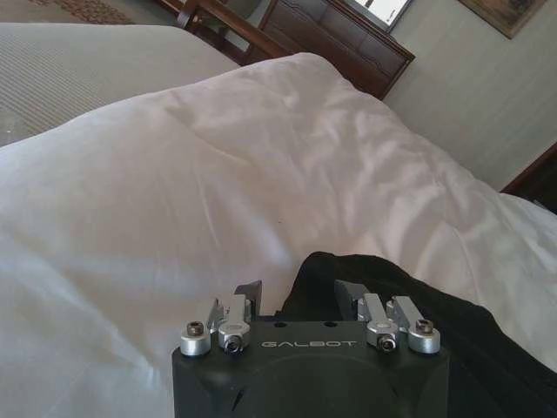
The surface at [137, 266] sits 17cm from the camera.
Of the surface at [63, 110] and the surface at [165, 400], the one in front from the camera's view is the surface at [165, 400].
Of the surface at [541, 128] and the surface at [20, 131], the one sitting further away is the surface at [541, 128].
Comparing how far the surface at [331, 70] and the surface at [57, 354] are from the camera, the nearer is the surface at [57, 354].
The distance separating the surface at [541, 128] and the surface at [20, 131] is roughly 379cm.
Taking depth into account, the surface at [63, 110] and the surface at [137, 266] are 53cm apart.
